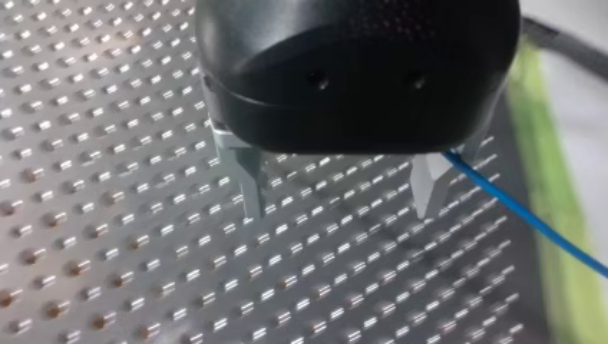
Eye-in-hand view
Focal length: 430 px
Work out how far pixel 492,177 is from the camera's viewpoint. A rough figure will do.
Roughly 34 centimetres

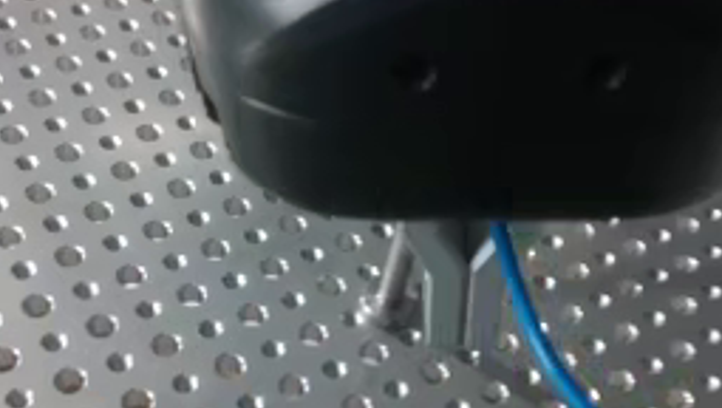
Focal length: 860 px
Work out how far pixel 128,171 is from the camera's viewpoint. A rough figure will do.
Roughly 31 centimetres

